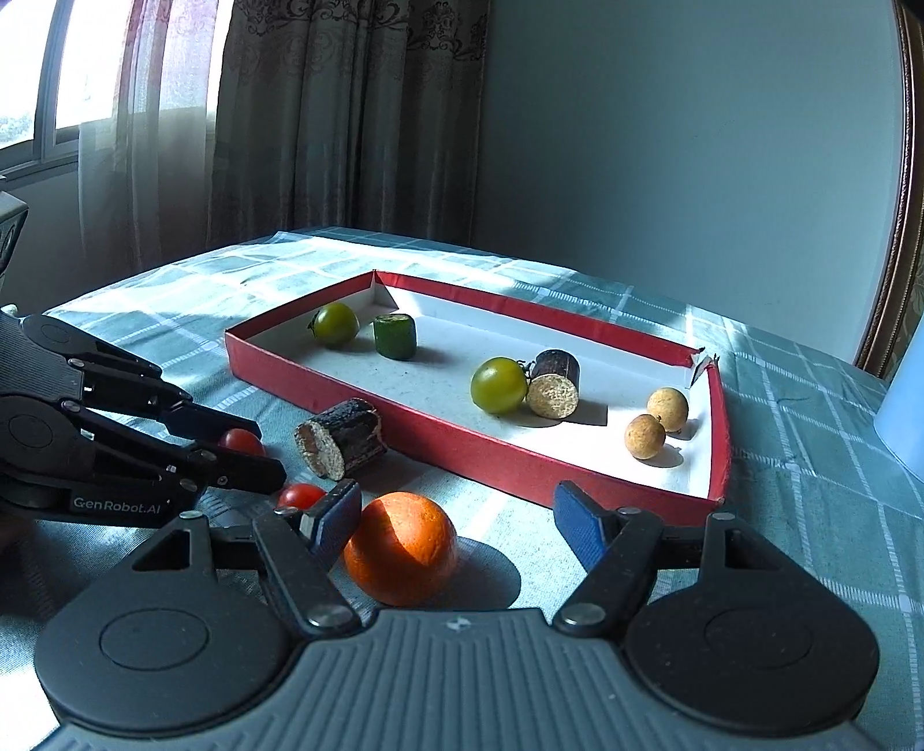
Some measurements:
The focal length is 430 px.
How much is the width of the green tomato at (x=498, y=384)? To grasp the green tomato at (x=498, y=384), the gripper must open about 1.3 inches.
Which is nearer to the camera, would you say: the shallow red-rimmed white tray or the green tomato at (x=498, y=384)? Depth-wise, of the shallow red-rimmed white tray and the green tomato at (x=498, y=384), the nearer is the shallow red-rimmed white tray.
